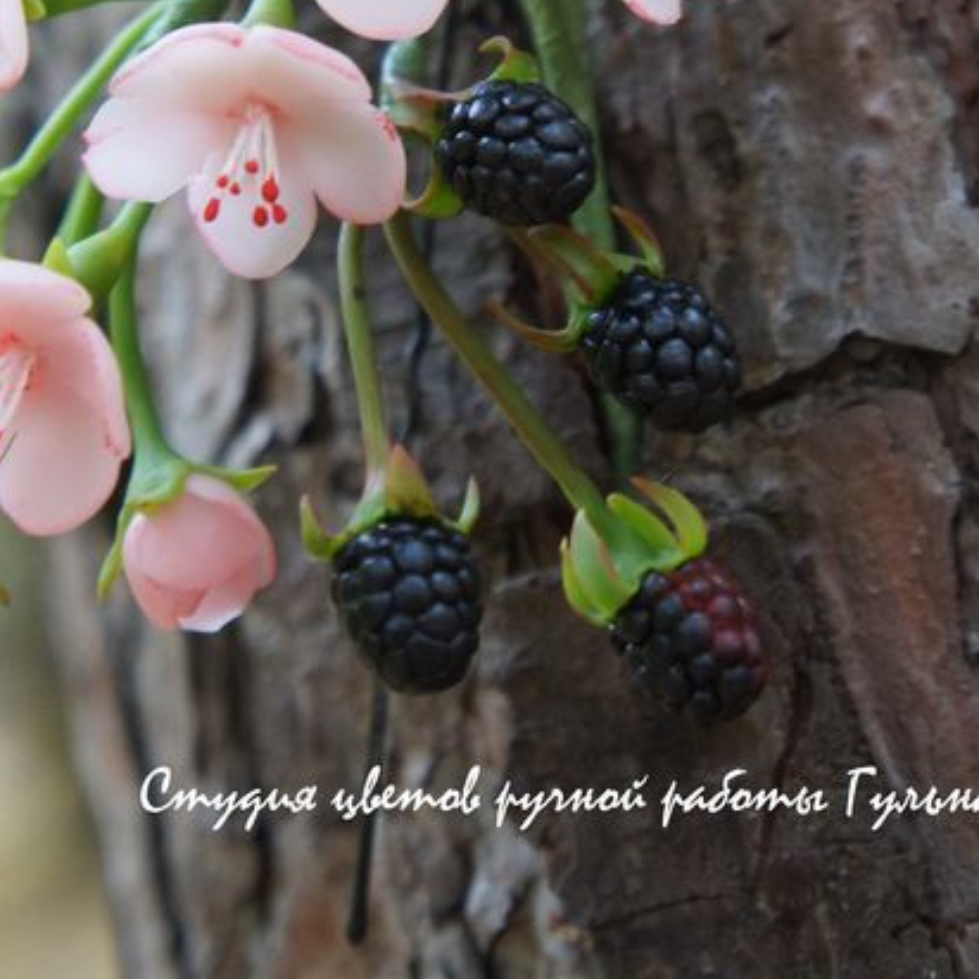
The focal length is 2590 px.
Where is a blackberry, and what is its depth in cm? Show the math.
Pixel: (412, 602)
Edges: (388, 519), (438, 690)
Span in pixels = √((438 - 388)² + (690 - 519)²) = 178 px
Physical span ≈ 1.4 cm
Depth = focal length · physical span / span in pixels = 2590 · 1.4 / 178 = 20.4 cm
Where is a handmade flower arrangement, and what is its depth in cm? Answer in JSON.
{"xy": [255, 129], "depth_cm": 19.6}
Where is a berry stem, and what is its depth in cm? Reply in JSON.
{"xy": [571, 86], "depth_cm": 22.8}
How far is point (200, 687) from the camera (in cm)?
25.4
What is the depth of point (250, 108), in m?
0.20
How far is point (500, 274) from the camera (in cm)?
22.9
